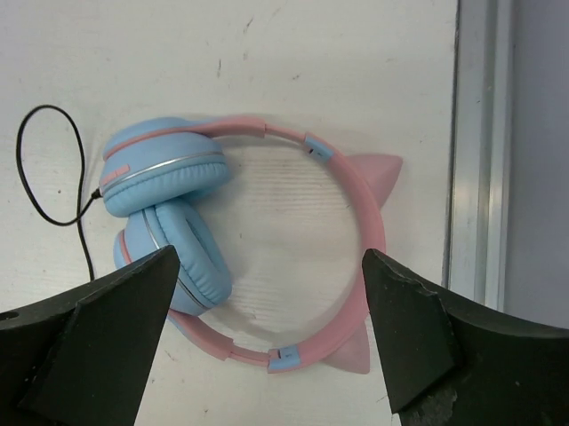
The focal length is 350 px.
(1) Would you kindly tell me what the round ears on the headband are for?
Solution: The ears are actually pointed, not round.
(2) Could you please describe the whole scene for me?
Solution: A pair of pink and blue headphones with cat-like ears lies on a pale, marked surface, with a thin cable running from one ear cup. Two dark gripper fingers reach in from the bottom corners. A grey metallic strip runs along the right side, with a plain grey area beyond it.
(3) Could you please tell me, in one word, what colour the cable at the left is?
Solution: Black
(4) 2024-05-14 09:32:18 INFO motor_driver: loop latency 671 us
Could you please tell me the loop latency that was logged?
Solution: It was 671 us.
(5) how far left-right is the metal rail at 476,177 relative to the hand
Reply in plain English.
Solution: Maybe 16.0 cm right.
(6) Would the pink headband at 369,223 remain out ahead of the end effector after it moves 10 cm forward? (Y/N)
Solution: N
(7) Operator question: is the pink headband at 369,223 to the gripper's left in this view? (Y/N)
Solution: N
